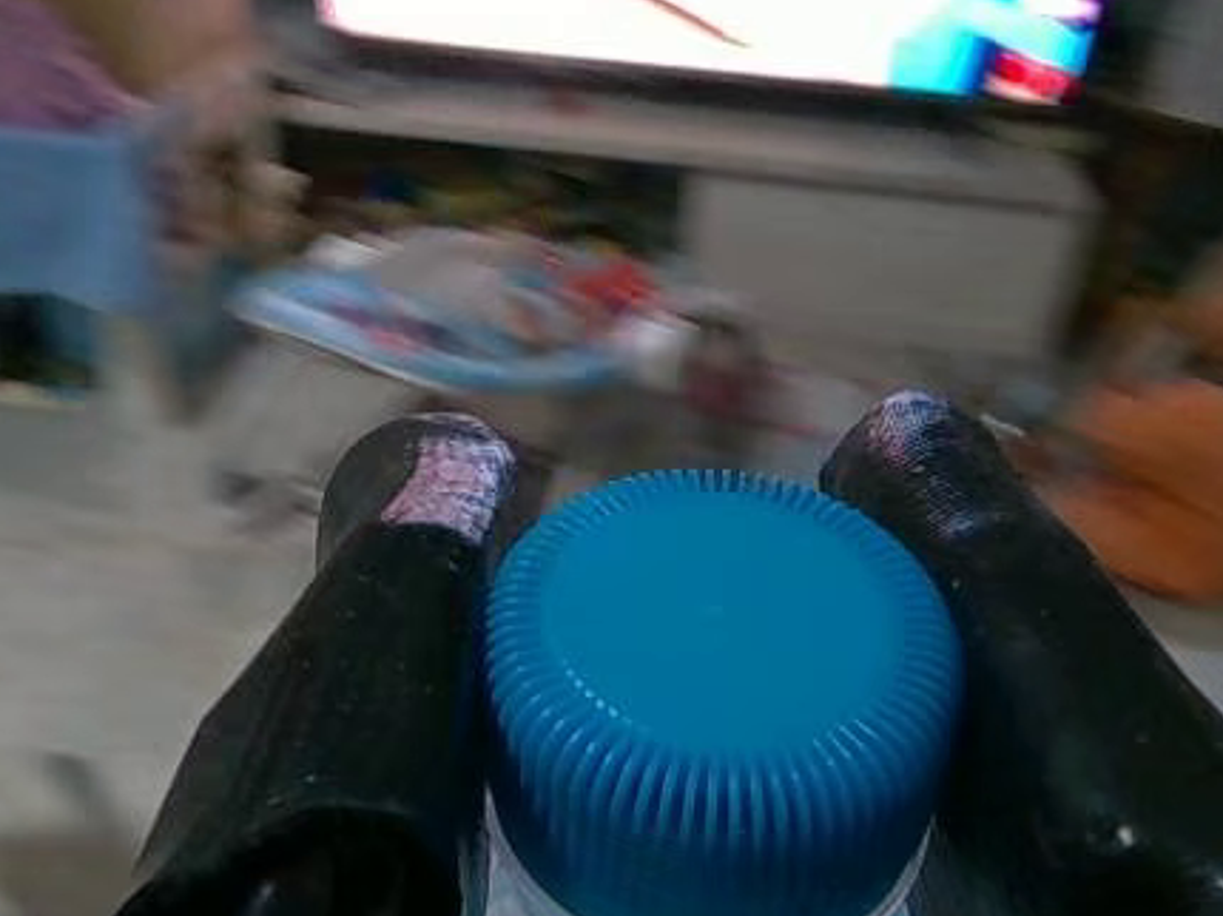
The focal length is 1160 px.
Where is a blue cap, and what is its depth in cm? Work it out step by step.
Pixel: (721, 658)
Edge pixels: (493, 718), (954, 718)
Apparent span = 954 − 493 = 461 px
True span ≈ 2.6 cm
Distance = focal length × true span / apparent span = 1160 × 2.6 / 461 = 6.5 cm
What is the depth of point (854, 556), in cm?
7.1
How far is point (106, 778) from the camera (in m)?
1.021
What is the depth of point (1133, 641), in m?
0.066
